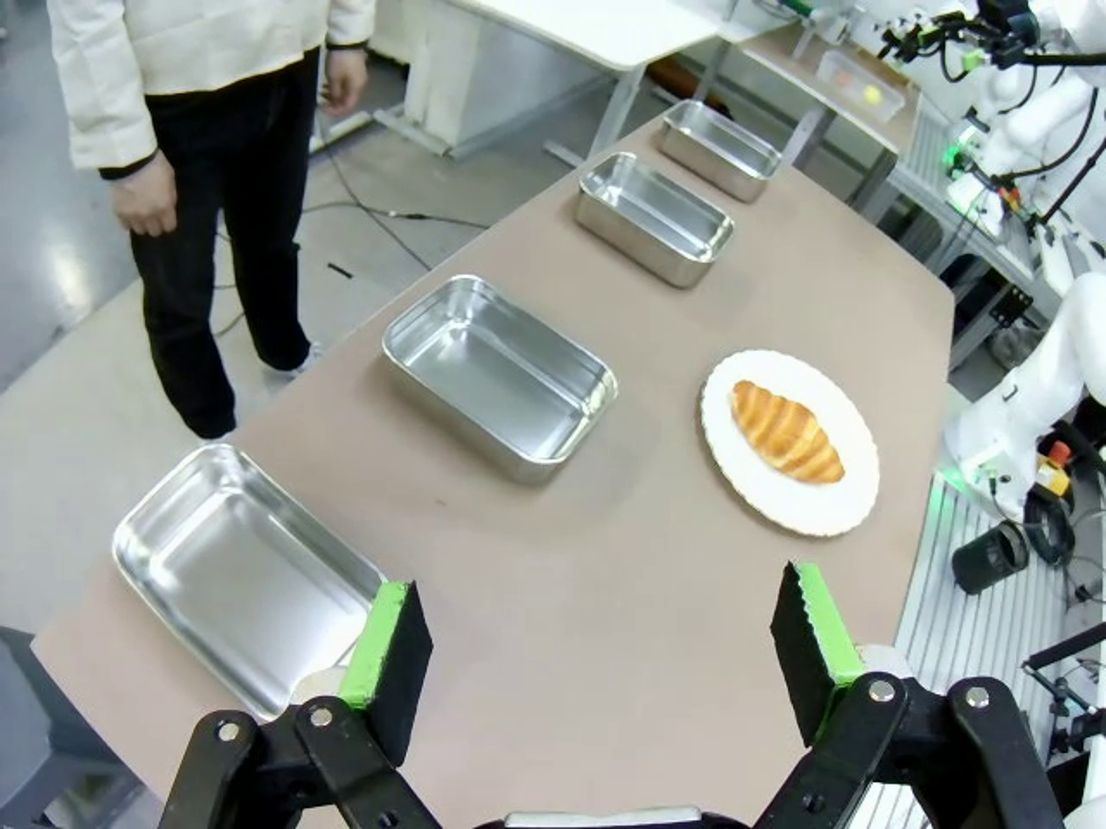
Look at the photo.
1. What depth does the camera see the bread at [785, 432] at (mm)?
594
